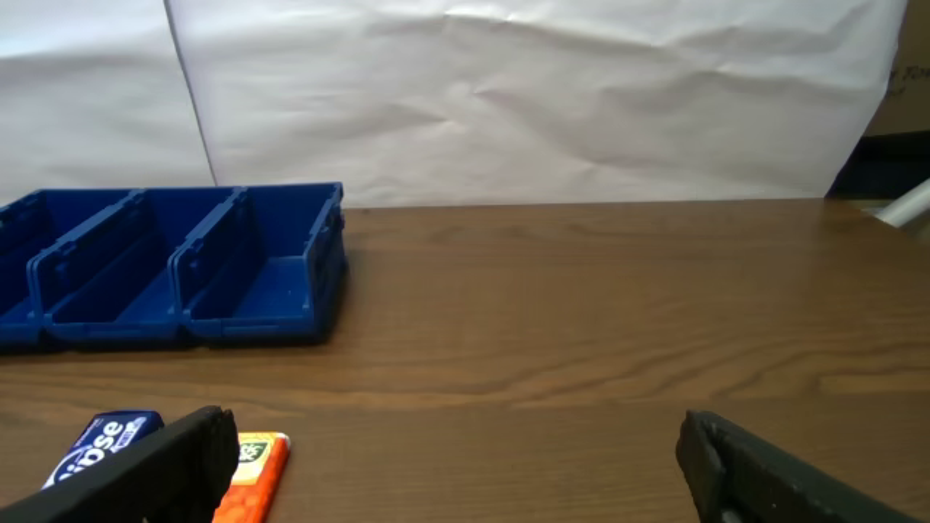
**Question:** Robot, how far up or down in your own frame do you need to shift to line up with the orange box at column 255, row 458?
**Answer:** 0.150 metres down

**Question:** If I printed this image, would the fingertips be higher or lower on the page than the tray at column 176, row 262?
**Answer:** lower

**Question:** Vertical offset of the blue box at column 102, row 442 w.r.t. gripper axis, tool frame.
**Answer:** 0.131 metres down

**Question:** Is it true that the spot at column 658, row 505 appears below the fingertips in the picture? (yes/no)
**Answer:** yes

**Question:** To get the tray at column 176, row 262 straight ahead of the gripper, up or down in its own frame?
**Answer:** down

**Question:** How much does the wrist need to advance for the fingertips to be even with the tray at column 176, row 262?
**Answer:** about 0.222 metres

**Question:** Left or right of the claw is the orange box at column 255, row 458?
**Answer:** left

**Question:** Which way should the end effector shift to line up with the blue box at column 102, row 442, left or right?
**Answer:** left

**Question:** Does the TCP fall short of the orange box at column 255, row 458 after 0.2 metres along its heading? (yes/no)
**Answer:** no

